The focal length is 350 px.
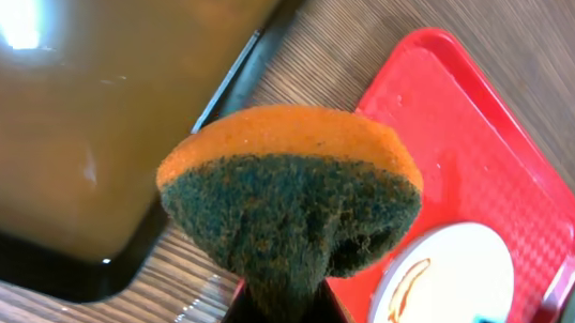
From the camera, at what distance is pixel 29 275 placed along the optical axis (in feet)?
0.588

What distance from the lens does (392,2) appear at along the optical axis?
274 millimetres

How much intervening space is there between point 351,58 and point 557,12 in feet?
0.846

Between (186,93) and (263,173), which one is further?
(186,93)

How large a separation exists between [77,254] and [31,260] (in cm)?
2.4

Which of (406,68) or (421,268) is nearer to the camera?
(406,68)

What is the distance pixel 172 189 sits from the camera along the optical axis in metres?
0.079

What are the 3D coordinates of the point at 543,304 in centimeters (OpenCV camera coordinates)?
(32.3, 18.0, 43.7)

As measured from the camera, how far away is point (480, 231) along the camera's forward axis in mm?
351

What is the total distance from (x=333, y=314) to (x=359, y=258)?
0.019 m

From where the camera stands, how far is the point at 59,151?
0.197 m

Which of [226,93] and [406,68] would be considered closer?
[226,93]

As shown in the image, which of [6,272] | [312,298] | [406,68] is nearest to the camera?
[312,298]

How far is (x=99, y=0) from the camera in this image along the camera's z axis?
0.630ft

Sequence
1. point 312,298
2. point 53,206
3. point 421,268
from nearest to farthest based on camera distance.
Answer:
point 312,298 < point 53,206 < point 421,268

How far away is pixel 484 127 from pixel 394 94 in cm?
11.7

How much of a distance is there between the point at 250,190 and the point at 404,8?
266 millimetres

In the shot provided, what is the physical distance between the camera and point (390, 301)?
322 millimetres

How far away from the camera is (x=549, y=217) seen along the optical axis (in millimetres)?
410

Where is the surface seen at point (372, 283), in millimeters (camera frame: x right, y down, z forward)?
(77, 111, 316)

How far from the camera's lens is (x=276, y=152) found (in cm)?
7.0

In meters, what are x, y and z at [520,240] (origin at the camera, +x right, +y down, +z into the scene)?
(0.267, 0.090, 0.396)

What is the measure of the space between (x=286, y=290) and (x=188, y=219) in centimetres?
2.7
